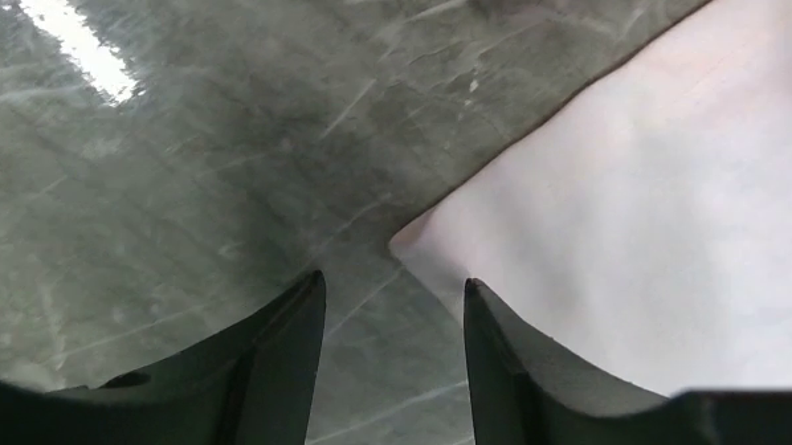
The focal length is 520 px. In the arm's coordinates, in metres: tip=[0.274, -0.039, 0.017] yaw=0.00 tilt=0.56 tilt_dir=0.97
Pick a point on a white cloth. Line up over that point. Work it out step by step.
White cloth: at (658, 228)
Going straight down, the gripper lands at: (385, 273)
Error right in the picture: about 0.099 m
Error up in the picture: about 0.002 m
Picture right, in the arm's axes = (cos(yaw), sin(yaw)) = (cos(0.00), sin(0.00)) = (1.000, 0.000)
Picture up, in the arm's axes = (-sin(yaw), cos(yaw)) = (0.000, 1.000)
Move = error right * picture right + error up * picture up = 0.099 * (1.000, 0.000) + 0.002 * (0.000, 1.000) = (0.099, 0.002) m
Goal = tip + move = (0.274, -0.039) + (0.099, 0.002) = (0.373, -0.037) m
Distance to move = sqrt(0.099^2 + 0.002^2) = 0.099 m
Lined up before moving (within 0.02 m)? 0.099 >= 0.02, so no
